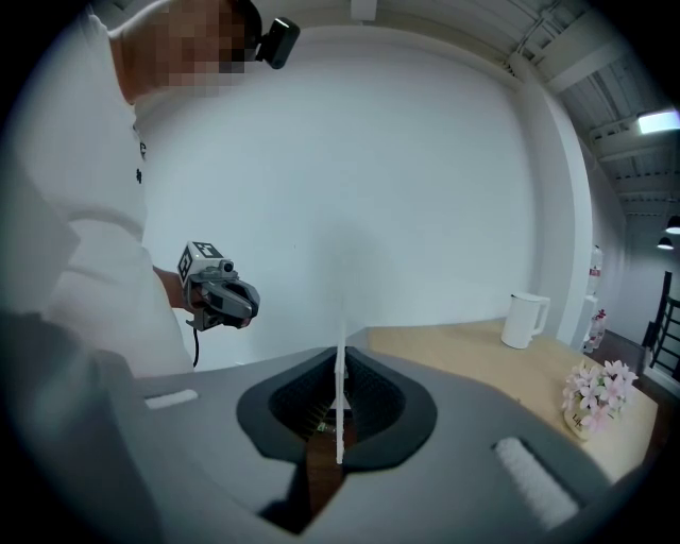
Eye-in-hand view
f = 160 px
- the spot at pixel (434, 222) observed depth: 27.1 in
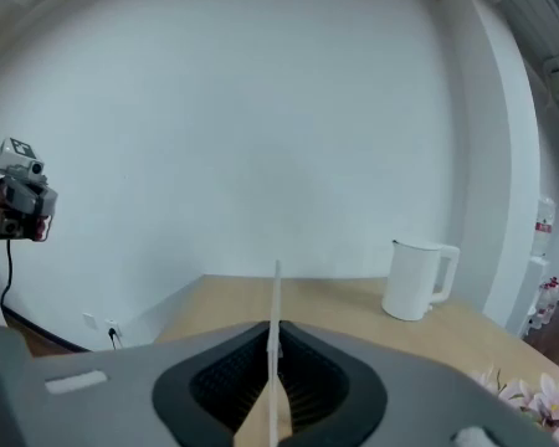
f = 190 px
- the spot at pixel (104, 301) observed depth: 27.4 in
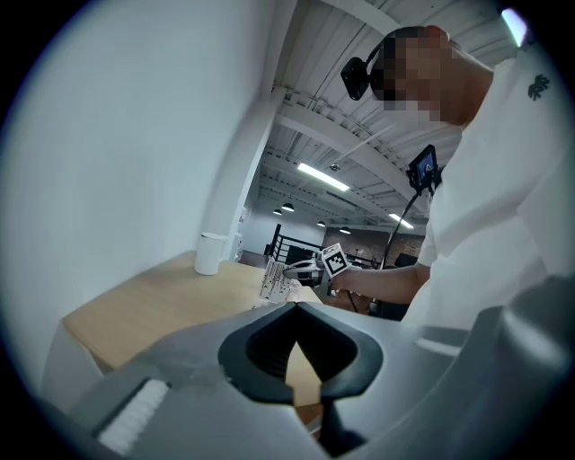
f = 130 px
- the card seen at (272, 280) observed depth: 16.8 in
